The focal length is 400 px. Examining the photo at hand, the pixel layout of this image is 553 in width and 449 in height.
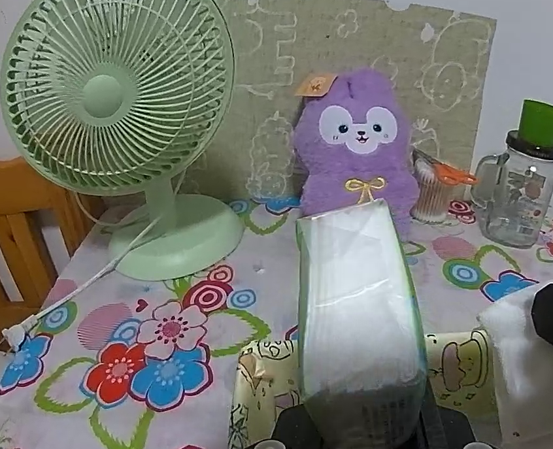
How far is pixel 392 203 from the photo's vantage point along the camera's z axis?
437mm

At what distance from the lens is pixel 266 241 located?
0.484 meters

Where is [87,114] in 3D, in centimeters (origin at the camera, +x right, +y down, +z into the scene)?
(-15.6, -9.0, 29.2)

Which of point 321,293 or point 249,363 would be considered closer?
point 321,293

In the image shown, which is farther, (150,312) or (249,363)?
(150,312)

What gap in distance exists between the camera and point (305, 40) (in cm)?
47.4

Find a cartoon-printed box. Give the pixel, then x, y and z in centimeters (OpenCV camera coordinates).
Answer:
(266, 382), at (-0.8, 8.6, 21.2)

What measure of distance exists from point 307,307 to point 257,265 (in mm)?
366

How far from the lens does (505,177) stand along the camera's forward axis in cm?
42.3

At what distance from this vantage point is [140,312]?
1.251 ft

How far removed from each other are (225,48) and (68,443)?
33.5cm

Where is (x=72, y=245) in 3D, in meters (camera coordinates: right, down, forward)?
(-0.322, 0.023, 0.570)

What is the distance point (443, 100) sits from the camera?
1.641 feet

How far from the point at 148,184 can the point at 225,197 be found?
0.220 metres

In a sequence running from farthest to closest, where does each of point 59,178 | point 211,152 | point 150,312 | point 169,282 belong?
point 211,152, point 169,282, point 150,312, point 59,178

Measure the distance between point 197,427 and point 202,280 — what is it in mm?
179

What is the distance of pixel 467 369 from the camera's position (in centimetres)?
21.0

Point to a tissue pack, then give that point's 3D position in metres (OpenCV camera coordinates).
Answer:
(356, 297), at (0.016, 0.014, 0.077)

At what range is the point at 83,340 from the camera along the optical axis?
351mm
